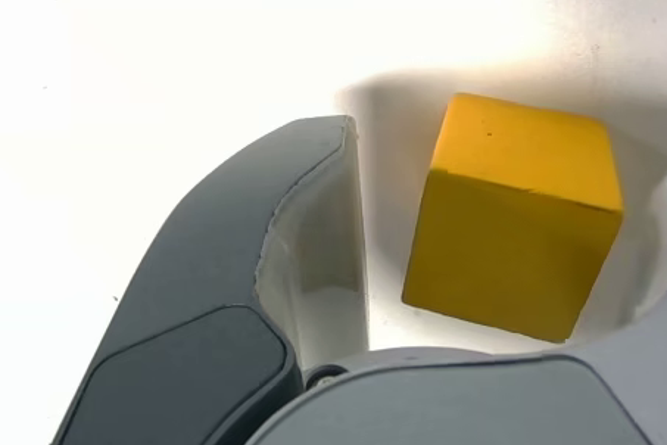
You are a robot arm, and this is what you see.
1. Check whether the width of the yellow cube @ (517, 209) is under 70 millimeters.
yes
